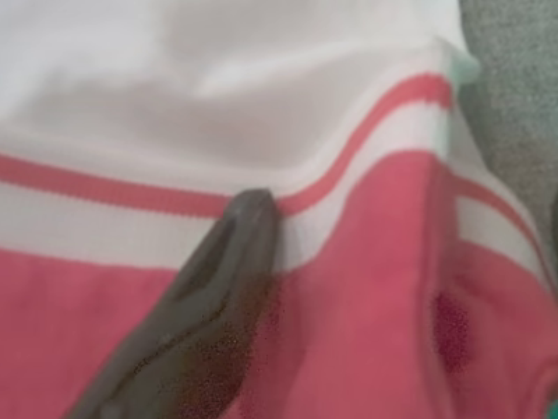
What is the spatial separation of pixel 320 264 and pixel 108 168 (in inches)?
1.61

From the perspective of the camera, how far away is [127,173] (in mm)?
117

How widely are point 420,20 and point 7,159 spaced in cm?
7.2

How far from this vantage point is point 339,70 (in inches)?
4.38

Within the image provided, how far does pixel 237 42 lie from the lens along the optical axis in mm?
119

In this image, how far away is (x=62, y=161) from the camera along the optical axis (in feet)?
0.391

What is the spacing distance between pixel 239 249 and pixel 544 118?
2.03 inches

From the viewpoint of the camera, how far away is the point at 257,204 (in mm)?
106

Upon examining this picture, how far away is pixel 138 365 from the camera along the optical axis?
0.269 ft

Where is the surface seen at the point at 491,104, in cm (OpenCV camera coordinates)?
(3.4, -1.7, 10.7)

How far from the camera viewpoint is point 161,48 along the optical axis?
0.119 m

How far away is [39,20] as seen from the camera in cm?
12.9

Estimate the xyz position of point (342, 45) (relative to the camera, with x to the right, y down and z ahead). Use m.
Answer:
(0.011, -0.028, 0.114)

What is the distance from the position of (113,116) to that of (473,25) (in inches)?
2.44

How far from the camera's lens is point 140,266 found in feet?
0.365

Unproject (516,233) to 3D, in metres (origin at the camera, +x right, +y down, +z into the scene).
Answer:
(0.034, 0.004, 0.095)
